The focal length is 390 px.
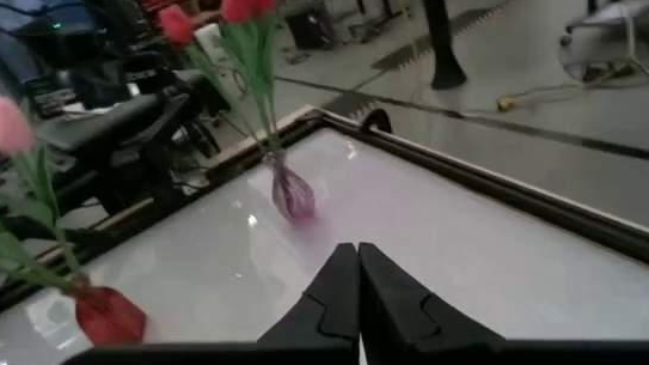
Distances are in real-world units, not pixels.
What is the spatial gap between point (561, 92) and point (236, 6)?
96.59 inches

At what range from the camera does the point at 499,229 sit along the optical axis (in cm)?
45.0

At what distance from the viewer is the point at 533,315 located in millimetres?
347

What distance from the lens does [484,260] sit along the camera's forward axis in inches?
16.55

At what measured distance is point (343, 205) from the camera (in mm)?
601

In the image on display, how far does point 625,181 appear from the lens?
61.25 inches

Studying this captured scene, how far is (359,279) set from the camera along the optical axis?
0.081 metres

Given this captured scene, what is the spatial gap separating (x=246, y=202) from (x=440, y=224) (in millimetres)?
364

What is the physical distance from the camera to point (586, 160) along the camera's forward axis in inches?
68.53

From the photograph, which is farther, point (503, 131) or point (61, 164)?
point (503, 131)

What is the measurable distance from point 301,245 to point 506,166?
5.433 feet

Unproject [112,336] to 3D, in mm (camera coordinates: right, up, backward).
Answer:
(-266, -194, -474)

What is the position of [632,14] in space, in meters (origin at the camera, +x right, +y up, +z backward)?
(2.220, 1.204, -2.824)

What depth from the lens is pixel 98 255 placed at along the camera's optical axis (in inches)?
28.83

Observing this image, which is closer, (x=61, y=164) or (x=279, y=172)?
(x=279, y=172)

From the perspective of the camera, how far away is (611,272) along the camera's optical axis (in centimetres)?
35.8

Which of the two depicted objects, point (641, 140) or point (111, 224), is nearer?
point (111, 224)

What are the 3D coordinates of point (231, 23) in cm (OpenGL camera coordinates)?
(-10.6, 18.1, -44.5)

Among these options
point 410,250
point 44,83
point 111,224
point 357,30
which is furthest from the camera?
point 357,30

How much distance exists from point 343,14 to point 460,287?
513.4cm

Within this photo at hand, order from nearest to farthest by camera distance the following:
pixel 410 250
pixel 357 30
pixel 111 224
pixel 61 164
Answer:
1. pixel 410 250
2. pixel 111 224
3. pixel 61 164
4. pixel 357 30

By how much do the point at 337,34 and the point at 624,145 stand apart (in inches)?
150.81

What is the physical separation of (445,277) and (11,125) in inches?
17.55
